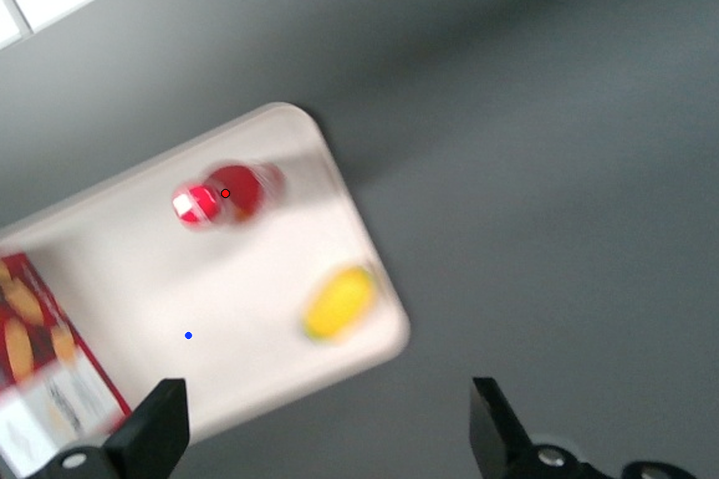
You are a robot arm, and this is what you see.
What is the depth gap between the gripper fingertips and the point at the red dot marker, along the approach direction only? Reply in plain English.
That'd be 17.8 centimetres.
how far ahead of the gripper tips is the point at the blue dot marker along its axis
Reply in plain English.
32.3 centimetres ahead.
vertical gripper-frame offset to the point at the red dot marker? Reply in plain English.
Go 5.0 centimetres up.
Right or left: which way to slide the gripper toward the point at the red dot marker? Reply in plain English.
Left, as far as I can tell.
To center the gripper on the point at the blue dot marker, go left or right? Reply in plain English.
It's left for the point at the blue dot marker.
